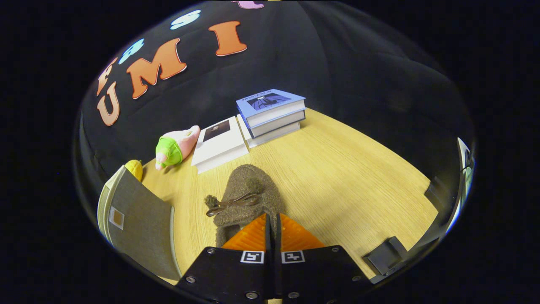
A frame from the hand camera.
Please report the distance between the lens and the white book at (219,145). [mm] Roughly is fine.
=> Around 363 millimeters.
Looking at this photo, what's the depth of the wooden table at (350,177), in mm? Roughly is fine.
=> Around 227 millimeters.
What's the z-distance of the brown fuzzy shoe at (249,196) from the camera, in mm? Roughly is fine.
=> Around 164 millimeters.
I want to know how far pixel (328,69) is from the camera. [mm] Roughly is fine.
=> Around 602 millimeters.
How far does pixel (265,85) lie from the point of view of this shot, in mm? Roughly is fine.
=> Around 643 millimeters.
